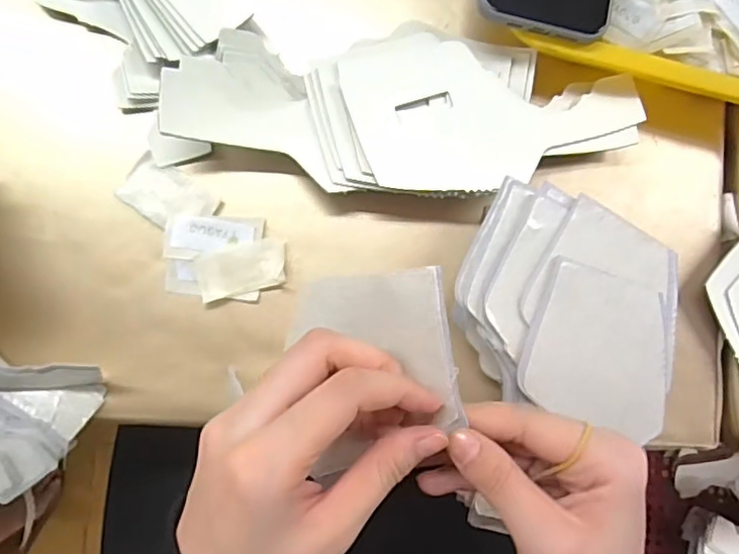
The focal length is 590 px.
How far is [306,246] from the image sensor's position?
1.219ft

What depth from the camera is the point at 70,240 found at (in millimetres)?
361

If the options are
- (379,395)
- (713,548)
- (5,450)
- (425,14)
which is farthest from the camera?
(713,548)

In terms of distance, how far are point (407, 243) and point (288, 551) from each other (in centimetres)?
20.8

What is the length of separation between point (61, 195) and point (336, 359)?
23.1cm

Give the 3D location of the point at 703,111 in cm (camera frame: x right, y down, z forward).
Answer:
(23.2, -11.5, 39.2)

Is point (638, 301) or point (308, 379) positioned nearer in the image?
point (308, 379)

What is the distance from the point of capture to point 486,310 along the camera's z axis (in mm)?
327

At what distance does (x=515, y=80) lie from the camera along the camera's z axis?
363mm

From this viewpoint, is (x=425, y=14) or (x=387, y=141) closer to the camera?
(x=387, y=141)

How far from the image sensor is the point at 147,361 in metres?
0.363

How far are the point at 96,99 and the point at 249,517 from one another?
10.81 inches

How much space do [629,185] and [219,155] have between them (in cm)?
26.7

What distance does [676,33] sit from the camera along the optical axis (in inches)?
14.15

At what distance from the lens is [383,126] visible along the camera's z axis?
34.6 cm

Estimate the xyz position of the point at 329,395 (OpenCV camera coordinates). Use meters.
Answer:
(-0.014, 0.041, 0.207)

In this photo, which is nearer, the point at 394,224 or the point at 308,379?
the point at 308,379

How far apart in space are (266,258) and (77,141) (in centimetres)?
13.0

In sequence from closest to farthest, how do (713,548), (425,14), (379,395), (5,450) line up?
(379,395) < (5,450) < (425,14) < (713,548)

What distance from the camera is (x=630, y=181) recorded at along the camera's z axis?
38.4 cm

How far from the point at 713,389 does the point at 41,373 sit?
0.406 m

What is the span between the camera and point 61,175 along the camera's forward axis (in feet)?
1.193

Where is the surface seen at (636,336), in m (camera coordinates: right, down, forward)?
(0.156, 0.035, 0.332)
